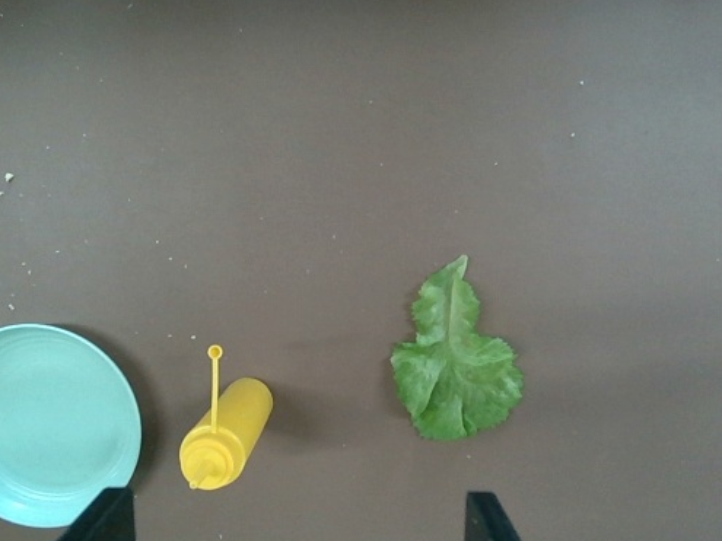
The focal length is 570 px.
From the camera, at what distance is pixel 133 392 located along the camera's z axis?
0.53 m

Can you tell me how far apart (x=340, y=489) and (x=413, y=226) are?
263 millimetres

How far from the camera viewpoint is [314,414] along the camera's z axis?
53.5cm

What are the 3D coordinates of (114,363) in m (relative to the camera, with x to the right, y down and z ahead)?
(-0.237, 0.090, 0.530)

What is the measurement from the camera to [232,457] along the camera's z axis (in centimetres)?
38.5

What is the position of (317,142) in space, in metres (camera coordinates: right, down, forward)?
(-0.040, -0.116, 0.519)

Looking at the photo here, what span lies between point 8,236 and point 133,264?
123mm

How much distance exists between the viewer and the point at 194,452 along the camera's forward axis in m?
0.38

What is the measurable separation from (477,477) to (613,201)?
0.944 ft

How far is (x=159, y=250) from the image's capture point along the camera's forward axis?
52.4cm

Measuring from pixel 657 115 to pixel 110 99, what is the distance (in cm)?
49.5

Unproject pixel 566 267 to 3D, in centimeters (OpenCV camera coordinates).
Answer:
(18.9, -0.2, 52.7)

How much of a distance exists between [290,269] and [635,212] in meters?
0.32

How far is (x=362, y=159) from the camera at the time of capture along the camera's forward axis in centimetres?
52.0

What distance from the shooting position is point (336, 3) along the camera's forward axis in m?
0.51

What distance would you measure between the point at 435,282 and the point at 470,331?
5.5cm

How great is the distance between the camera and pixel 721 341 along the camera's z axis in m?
0.53

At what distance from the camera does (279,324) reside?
53.0cm
